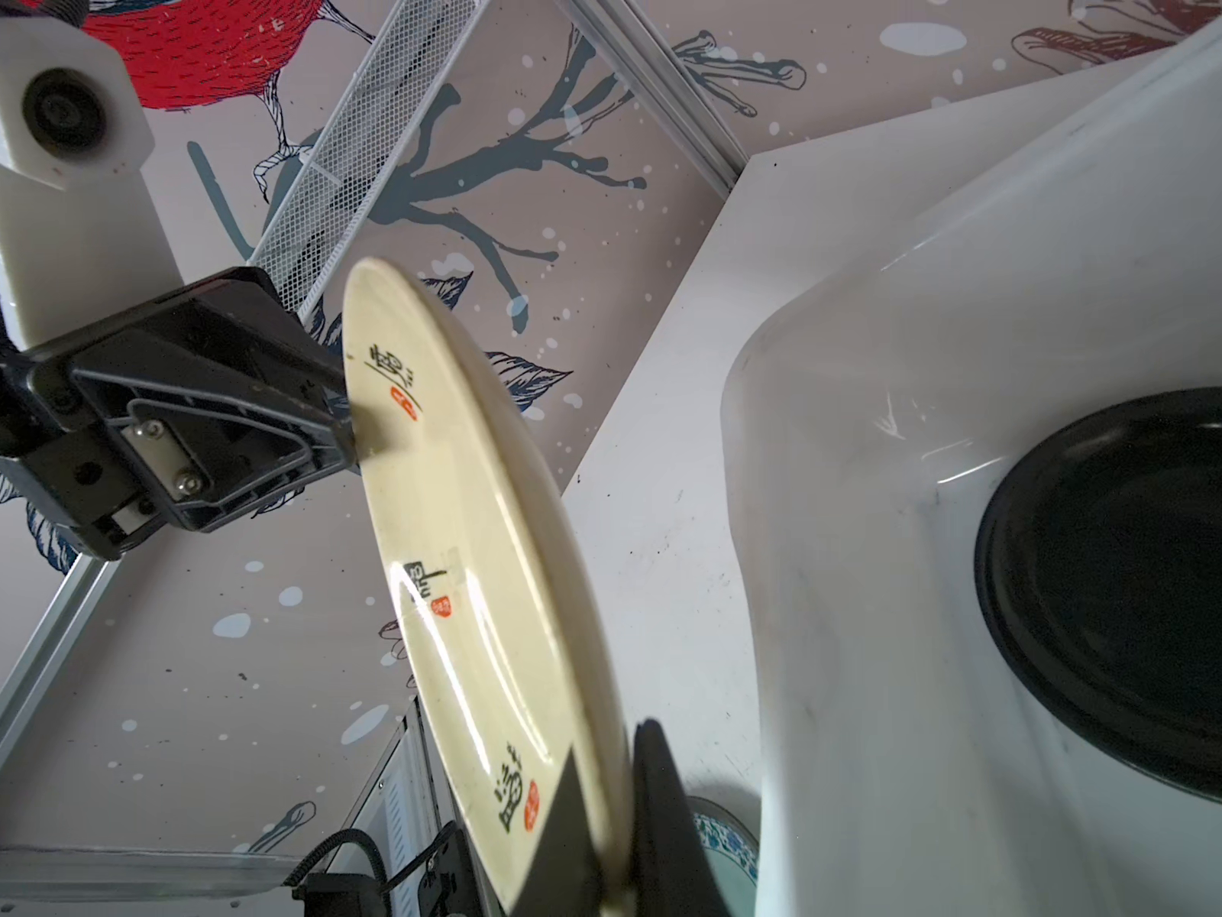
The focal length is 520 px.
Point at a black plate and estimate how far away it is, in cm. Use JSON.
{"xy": [1168, 529], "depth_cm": 21.6}
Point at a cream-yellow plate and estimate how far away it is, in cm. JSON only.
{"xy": [480, 558], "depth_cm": 14.4}
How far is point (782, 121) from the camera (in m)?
0.57
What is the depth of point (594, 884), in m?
0.06
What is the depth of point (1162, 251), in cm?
19.7
